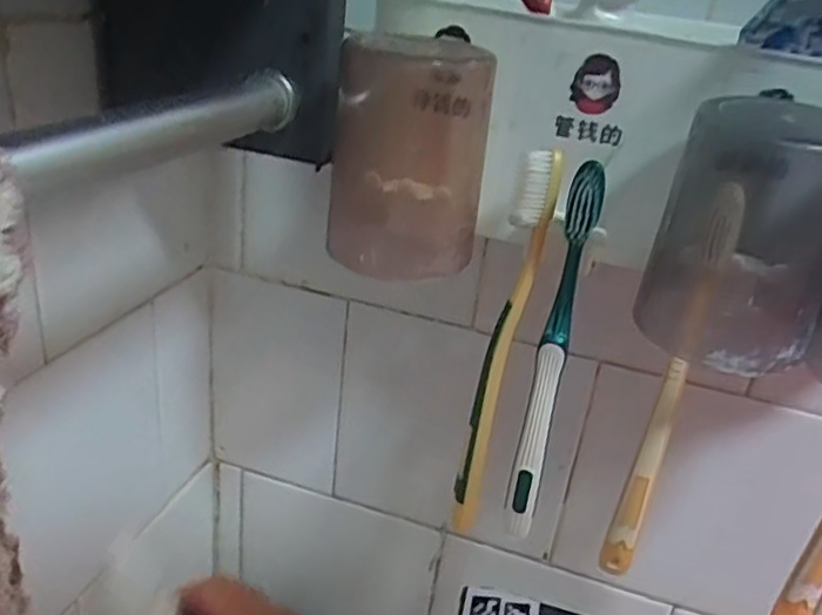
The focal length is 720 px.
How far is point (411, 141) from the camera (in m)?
0.253
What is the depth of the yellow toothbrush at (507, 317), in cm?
30.8
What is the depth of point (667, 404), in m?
0.287
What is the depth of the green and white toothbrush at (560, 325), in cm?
30.0
